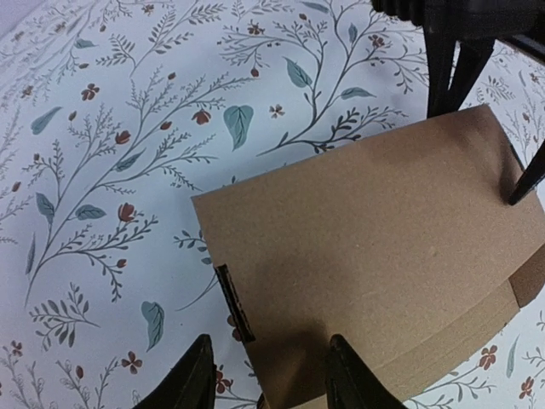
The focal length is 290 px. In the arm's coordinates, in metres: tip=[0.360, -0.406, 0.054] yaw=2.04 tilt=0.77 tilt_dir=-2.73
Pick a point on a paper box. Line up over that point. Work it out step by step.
Paper box: at (385, 242)
Where the gripper would land: (270, 349)
Error right in the image ~ 0.046 m
Error up in the image ~ 0.040 m
Image right, in the arm's axes = (cos(yaw), sin(yaw)) = (cos(2.04), sin(2.04)) = (-0.452, 0.892)
Image up, in the arm's axes = (-sin(yaw), cos(yaw)) = (-0.892, -0.452)
Move = error right * image right + error up * image up = 0.046 * (-0.452, 0.892) + 0.040 * (-0.892, -0.452) = (-0.056, 0.023) m
Goal = tip + move = (0.360, -0.406) + (-0.056, 0.023) = (0.304, -0.383) m
Distance to move = sqrt((-0.056)**2 + 0.023**2) = 0.061 m
Lined up before moving (within 0.02 m)? 0.061 >= 0.02, so no
